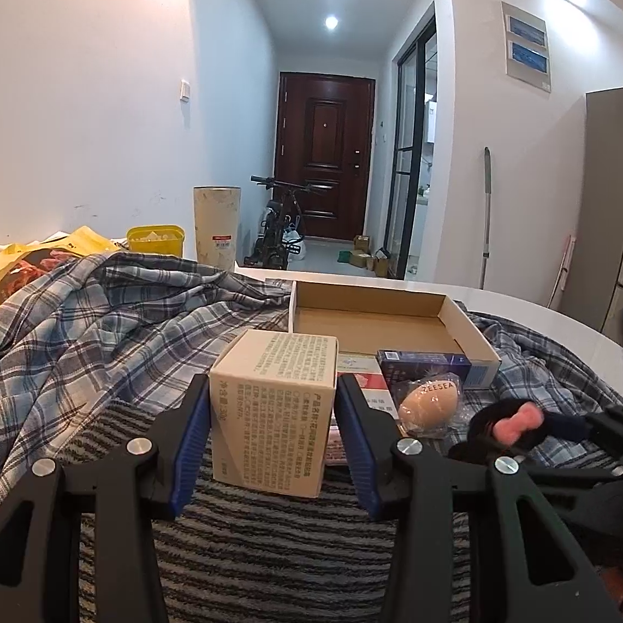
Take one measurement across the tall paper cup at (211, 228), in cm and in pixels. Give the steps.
Physical size: about 7.2 cm
Edges: (195, 228), (237, 228)
Size in the image = 237 - 195 = 42 px
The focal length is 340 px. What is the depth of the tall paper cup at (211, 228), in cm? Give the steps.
Distance from the camera = focal length * physical size / size in the image = 340 * 7.2 / 42 = 58.3 cm
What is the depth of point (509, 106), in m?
1.222
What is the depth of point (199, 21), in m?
1.176
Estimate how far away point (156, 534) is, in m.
0.134
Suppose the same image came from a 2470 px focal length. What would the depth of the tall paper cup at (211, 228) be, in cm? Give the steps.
Distance from the camera = focal length * physical size / size in the image = 2470 * 7.2 / 42 = 423.4 cm
